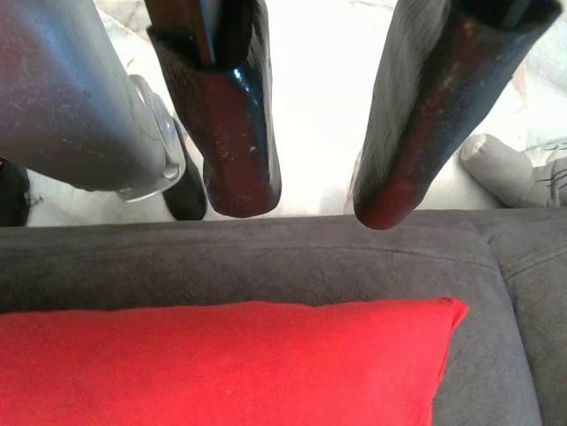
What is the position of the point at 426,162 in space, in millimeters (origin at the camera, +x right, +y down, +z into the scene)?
(27, -10, 67)

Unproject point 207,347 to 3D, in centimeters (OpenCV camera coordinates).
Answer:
(-3.3, 5.5, 14.6)

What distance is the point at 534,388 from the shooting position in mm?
262

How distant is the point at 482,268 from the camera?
280 millimetres

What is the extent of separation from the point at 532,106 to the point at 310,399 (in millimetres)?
866

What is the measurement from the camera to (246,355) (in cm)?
14.6

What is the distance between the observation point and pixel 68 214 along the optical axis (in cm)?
57.9

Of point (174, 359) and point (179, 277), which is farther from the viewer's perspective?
point (179, 277)

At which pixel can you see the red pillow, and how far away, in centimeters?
(221, 364), 14.2 centimeters

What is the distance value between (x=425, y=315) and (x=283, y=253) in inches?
4.12

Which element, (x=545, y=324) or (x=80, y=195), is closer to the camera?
(x=545, y=324)

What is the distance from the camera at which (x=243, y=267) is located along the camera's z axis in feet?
0.79

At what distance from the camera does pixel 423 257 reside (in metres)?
0.27

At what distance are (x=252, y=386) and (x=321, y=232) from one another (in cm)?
15.2

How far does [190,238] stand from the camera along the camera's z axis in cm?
25.4

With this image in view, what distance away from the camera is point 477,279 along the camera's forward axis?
10.78 inches

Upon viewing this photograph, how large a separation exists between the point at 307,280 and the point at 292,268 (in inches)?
0.54

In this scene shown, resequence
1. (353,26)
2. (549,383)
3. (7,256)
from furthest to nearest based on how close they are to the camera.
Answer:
(353,26) → (549,383) → (7,256)
